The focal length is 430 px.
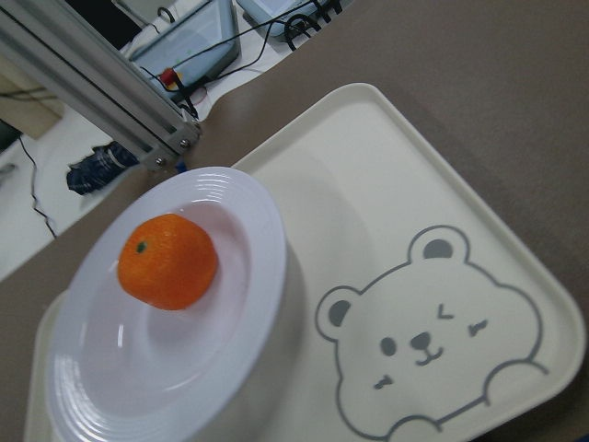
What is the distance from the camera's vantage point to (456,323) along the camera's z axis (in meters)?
0.227

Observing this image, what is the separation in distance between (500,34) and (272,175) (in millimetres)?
200

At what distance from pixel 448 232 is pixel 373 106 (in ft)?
0.415

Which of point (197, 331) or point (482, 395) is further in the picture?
point (197, 331)

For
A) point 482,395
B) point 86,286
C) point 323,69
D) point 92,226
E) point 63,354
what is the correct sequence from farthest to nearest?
point 92,226 → point 323,69 → point 86,286 → point 63,354 → point 482,395

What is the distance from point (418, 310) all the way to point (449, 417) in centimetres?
5.6

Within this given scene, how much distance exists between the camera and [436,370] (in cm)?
22.0

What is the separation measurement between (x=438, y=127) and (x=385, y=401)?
185mm

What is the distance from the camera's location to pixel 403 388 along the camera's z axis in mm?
222

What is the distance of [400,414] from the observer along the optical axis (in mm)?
216

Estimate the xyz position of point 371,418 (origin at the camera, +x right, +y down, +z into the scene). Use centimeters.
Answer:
(3.9, 10.3, 22.1)

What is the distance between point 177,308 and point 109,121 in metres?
0.213

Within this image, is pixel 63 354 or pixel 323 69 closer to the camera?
pixel 63 354

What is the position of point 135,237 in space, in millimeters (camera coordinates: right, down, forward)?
(-109, 12, 290)

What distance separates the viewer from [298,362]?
0.253 metres

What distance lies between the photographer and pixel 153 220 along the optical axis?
29.4 cm

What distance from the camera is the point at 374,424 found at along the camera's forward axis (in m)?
0.219

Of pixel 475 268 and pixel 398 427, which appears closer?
pixel 398 427

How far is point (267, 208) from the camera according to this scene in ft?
0.923

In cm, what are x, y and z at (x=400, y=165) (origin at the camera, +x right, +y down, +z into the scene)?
(7.2, -3.7, 29.3)

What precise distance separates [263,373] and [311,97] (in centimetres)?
23.1

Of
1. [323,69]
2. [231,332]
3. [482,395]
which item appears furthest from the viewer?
[323,69]

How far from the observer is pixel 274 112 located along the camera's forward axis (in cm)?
37.9
